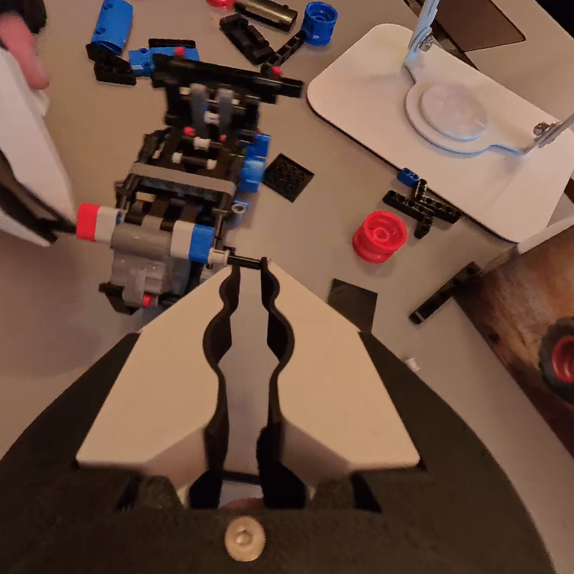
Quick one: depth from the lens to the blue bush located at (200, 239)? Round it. 14 centimetres
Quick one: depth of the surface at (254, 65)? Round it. 31 centimetres
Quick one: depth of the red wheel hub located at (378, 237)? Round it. 25 centimetres
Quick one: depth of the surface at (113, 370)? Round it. 8 centimetres
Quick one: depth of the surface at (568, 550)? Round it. 21 centimetres
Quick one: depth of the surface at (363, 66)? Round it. 34 centimetres
